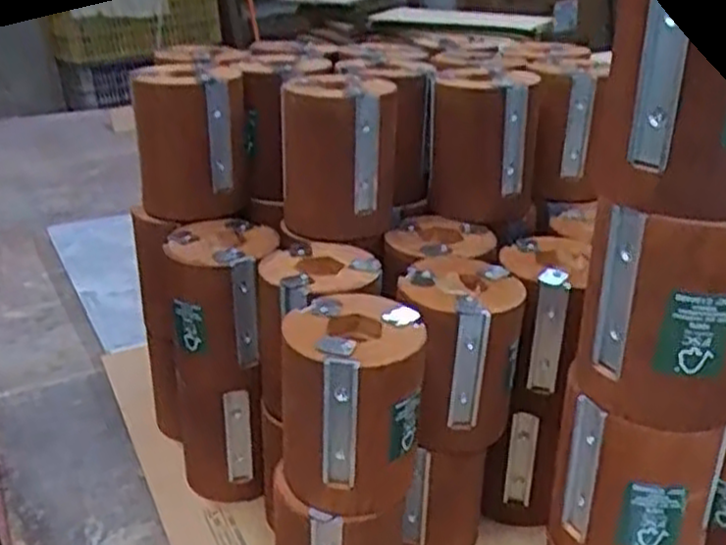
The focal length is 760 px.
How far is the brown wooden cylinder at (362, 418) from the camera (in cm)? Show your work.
Edges: (353, 293), (353, 515)
Physical span ≈ 12.8 cm
Apparent span = 515 - 293 = 222 px
Depth = focal length * physical span / apparent span = 760 * 12.8 / 222 = 43.8 cm
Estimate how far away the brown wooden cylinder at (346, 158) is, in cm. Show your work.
Edges: (341, 74), (341, 242)
Physical span ≈ 12.2 cm
Apparent span = 242 - 74 = 168 px
Depth = focal length * physical span / apparent span = 760 * 12.2 / 168 = 55.2 cm
